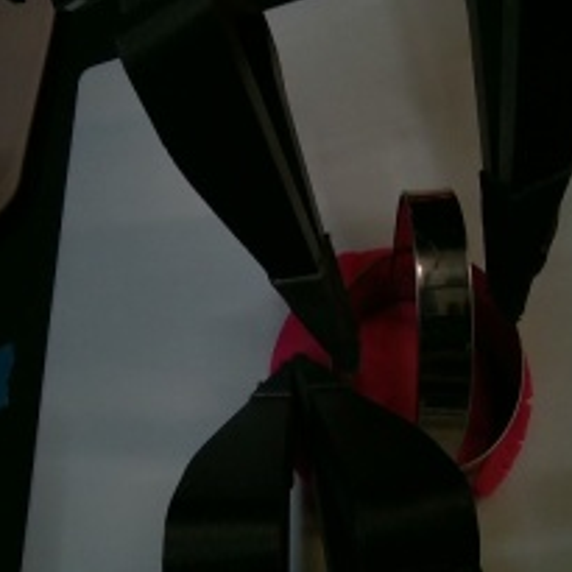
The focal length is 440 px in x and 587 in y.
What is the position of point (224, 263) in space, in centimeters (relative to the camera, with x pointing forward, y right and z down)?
(20.2, -2.8, -0.8)

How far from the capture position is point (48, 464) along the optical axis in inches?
7.04

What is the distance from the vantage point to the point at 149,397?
0.183m

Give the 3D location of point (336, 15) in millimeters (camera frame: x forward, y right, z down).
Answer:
(251, 28, -115)

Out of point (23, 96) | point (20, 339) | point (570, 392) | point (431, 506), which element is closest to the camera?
point (431, 506)

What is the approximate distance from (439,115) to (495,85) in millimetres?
123

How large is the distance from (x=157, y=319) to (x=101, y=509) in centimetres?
6.3

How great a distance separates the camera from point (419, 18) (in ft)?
0.785

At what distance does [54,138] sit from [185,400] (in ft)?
0.514

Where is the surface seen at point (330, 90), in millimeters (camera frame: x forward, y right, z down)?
(231, 23, -76)

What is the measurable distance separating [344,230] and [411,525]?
0.137 meters

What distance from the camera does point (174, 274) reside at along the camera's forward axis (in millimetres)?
204

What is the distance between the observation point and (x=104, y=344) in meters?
0.196

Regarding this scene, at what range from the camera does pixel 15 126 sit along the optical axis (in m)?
0.265

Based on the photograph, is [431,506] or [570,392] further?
[570,392]

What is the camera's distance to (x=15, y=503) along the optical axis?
0.175m

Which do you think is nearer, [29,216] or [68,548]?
[68,548]

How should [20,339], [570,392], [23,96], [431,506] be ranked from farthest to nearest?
[23,96] → [20,339] → [570,392] → [431,506]

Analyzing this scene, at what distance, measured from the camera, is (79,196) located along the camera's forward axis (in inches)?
9.15

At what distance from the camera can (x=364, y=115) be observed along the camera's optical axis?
0.724 feet

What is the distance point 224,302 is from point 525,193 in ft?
0.423

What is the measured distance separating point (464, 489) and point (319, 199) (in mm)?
146

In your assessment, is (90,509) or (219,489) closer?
(219,489)
